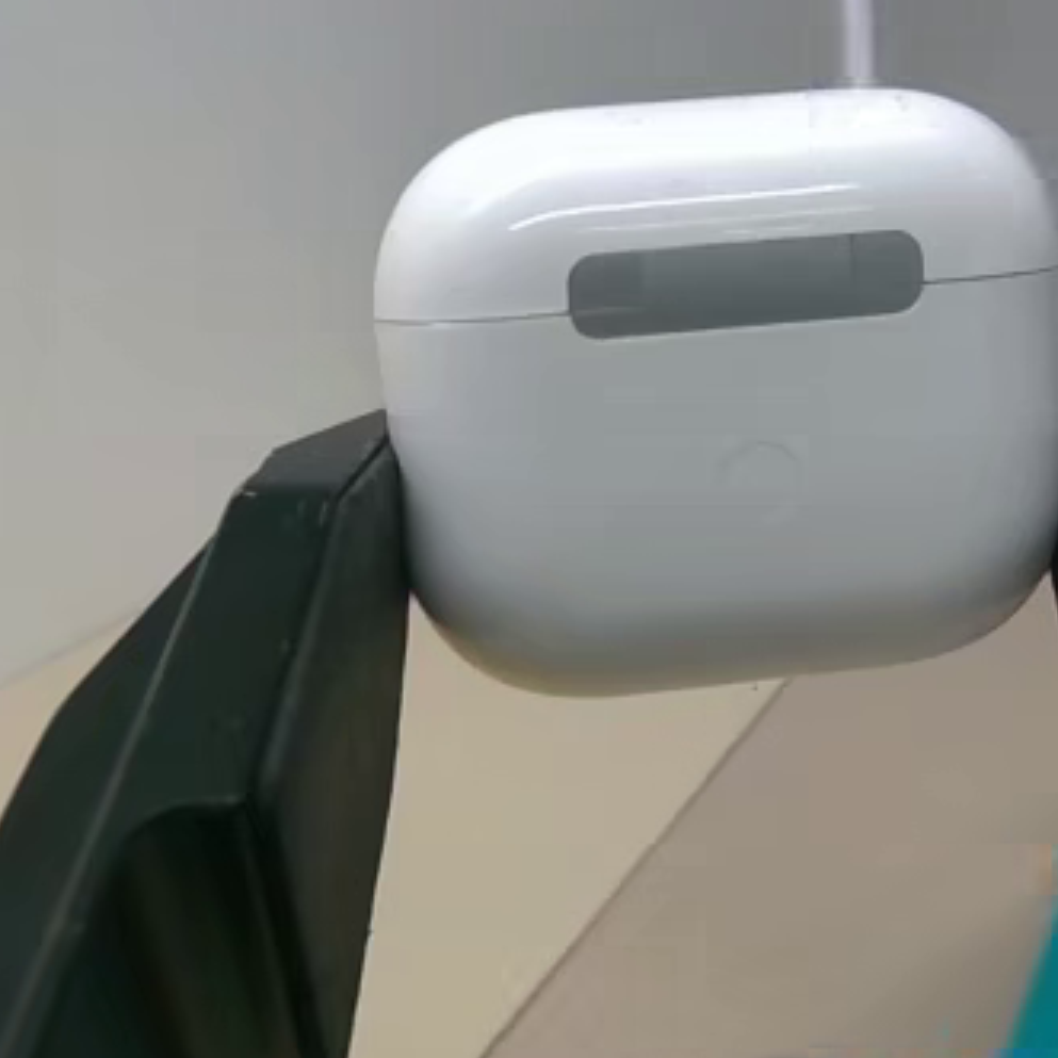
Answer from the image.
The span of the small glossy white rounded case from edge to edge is 4.8 centimetres.
